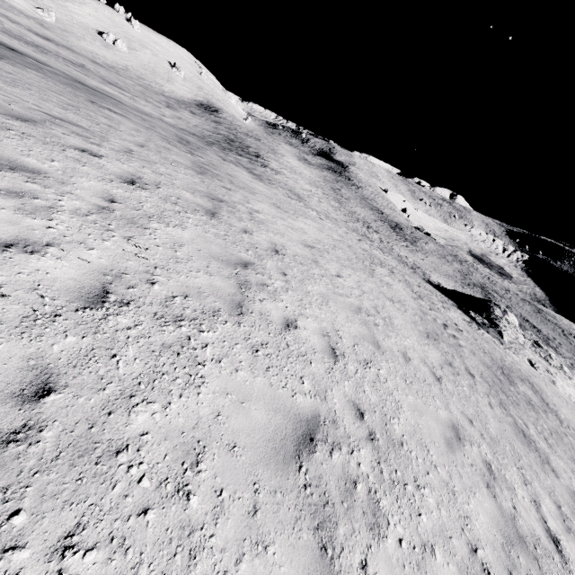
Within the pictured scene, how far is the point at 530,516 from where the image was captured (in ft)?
17.0

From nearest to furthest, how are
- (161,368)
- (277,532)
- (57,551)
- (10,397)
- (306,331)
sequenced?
(57,551)
(10,397)
(277,532)
(161,368)
(306,331)

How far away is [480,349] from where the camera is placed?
15188 mm

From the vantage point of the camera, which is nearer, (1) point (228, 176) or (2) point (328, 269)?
(2) point (328, 269)

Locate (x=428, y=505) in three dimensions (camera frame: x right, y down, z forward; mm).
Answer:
(1931, 2993, 3949)

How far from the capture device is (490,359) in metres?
14.5

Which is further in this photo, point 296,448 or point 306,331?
point 306,331

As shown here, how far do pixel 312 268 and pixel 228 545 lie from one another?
801cm

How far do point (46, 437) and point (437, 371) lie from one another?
30.0 ft

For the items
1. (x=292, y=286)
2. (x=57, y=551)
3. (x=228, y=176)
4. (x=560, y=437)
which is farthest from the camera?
(x=228, y=176)

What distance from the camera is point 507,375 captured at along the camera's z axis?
13844mm

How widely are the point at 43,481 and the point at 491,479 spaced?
22.7ft

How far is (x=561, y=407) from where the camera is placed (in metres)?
15.1

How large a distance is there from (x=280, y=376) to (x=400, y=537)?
2306 mm

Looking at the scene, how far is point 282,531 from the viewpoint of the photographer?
2639 millimetres

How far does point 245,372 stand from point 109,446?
1837mm

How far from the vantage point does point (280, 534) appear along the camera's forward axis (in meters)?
2.61

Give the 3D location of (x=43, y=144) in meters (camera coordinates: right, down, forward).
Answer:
(-4.65, -2.73, 5.48)

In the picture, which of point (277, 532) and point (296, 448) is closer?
point (277, 532)

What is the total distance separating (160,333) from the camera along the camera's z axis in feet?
12.0

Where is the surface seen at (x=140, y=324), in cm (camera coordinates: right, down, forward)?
(-183, 47, 359)

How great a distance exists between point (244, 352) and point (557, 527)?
678cm

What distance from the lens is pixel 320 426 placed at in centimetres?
398
